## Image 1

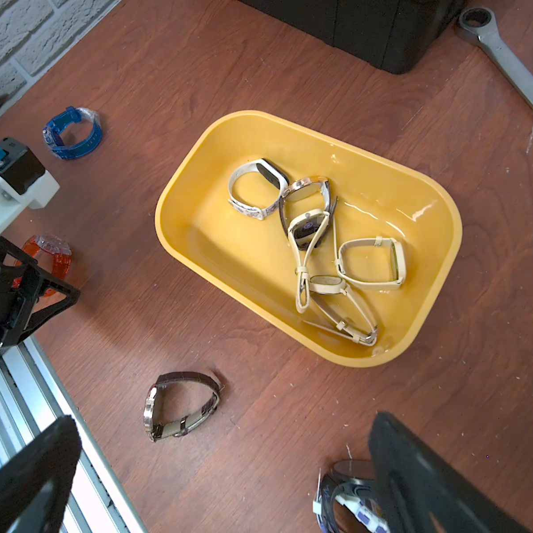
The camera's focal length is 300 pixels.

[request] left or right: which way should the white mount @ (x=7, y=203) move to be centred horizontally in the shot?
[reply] right
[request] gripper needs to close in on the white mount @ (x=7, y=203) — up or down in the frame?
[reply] up
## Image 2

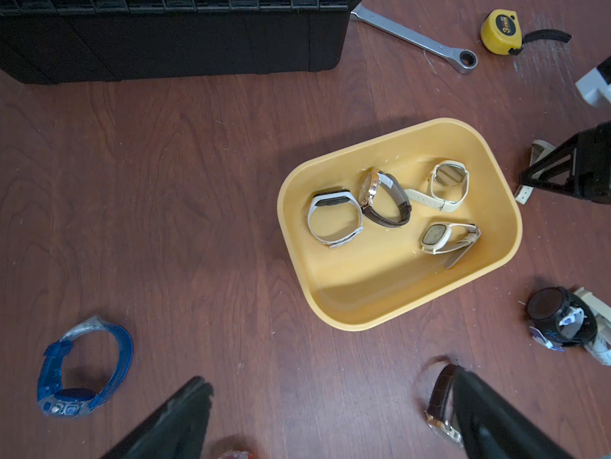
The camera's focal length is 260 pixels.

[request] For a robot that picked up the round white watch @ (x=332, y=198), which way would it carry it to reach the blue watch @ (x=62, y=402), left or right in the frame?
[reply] left
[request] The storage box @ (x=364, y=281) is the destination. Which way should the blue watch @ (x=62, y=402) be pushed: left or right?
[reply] right
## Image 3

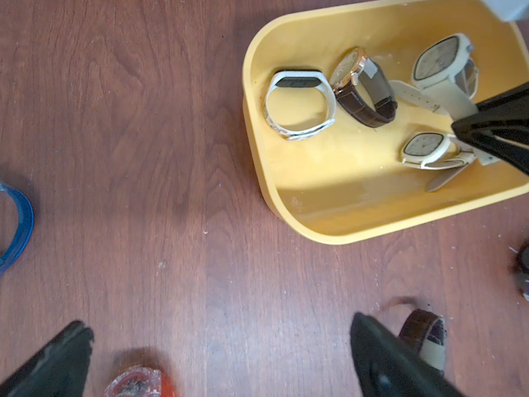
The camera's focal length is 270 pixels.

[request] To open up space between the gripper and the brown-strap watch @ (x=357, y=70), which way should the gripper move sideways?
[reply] left
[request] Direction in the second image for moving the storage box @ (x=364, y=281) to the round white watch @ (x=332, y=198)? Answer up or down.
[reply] up
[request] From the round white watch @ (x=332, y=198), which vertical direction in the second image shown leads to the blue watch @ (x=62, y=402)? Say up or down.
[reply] down
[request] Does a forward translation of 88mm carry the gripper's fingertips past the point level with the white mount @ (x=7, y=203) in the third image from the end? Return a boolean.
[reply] false
